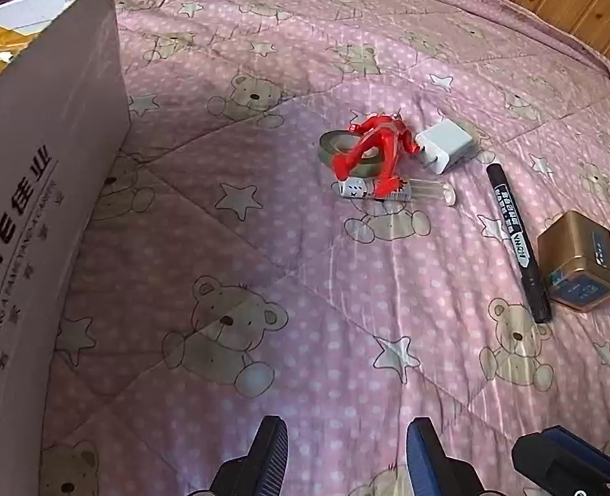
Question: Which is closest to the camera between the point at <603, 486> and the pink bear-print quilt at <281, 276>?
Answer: the point at <603, 486>

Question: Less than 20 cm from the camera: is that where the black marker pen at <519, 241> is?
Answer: no

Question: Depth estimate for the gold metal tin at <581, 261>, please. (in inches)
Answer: 8.1 in

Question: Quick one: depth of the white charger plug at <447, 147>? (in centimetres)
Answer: 27.1 cm

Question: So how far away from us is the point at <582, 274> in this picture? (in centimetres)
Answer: 20.6 cm

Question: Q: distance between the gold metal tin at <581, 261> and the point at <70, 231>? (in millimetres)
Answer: 306 mm

